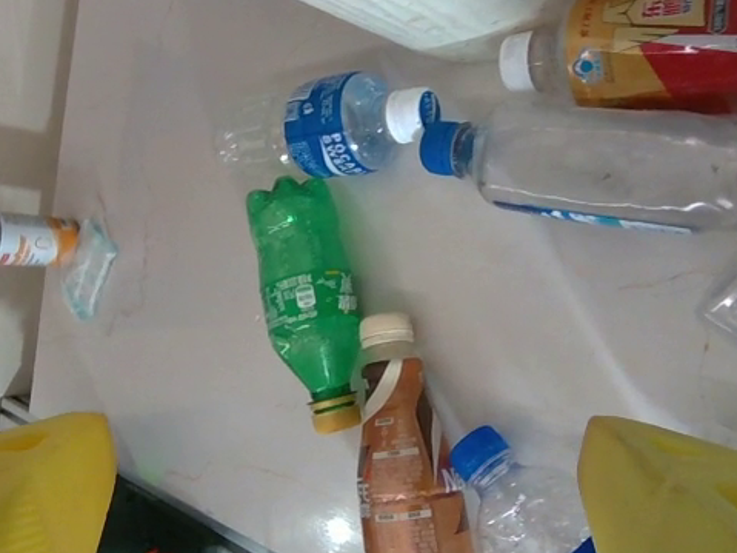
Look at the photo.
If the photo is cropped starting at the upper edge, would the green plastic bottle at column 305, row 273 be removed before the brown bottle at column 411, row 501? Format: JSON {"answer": "yes"}
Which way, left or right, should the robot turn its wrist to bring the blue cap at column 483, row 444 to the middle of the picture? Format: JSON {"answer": "right"}
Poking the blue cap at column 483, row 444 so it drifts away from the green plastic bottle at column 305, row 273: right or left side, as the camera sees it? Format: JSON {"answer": "left"}
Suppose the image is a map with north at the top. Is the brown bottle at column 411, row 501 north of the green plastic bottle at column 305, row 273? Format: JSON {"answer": "no"}
